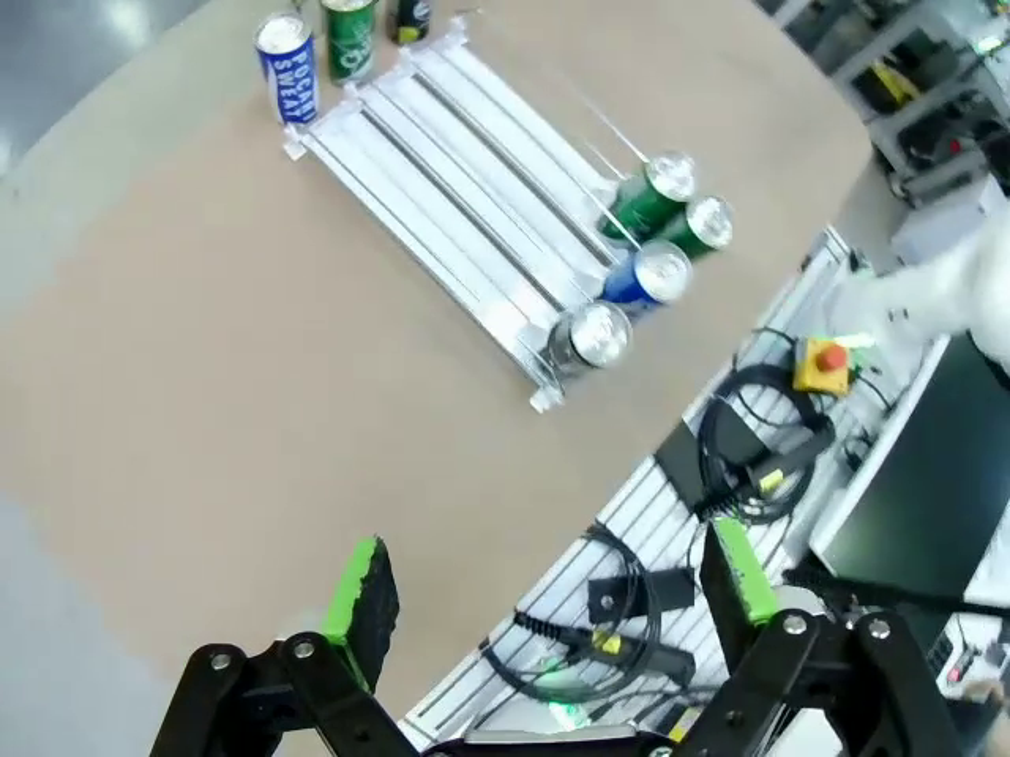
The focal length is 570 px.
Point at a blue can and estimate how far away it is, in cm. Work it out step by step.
Location: (650, 279)
Edges: (628, 258), (663, 305)
Size in the image = sqrt((663 - 628)**2 + (305 - 258)**2) = 59 px
Physical size ~ 4.7 cm
Distance = focal length * physical size / size in the image = 570 * 4.7 / 59 = 45.4 cm
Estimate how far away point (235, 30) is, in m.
0.53
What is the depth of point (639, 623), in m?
0.69
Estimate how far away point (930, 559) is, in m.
0.75
